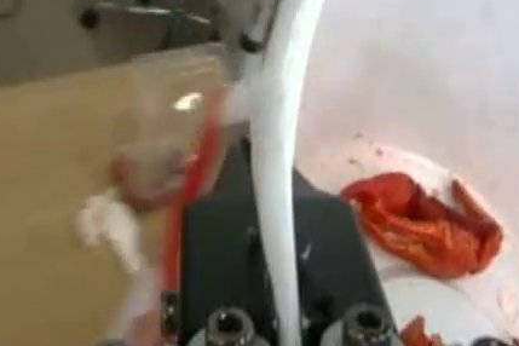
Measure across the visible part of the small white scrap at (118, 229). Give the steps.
Physical size ≈ 7.1 cm
Edge pixels: (83, 208), (140, 242)
Size in the image = √((140 − 83)² + (242 − 208)²) = 66 px
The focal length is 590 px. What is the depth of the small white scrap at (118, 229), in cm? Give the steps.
Distance = focal length × physical size ÷ size in the image = 590 × 7.1 ÷ 66 = 63.5 cm
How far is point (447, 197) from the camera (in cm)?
22.2
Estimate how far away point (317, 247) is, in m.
0.118
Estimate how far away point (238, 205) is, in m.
0.128
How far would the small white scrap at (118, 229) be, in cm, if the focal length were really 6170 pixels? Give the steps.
Distance = focal length × physical size ÷ size in the image = 6170 × 7.1 ÷ 66 = 663.7 cm
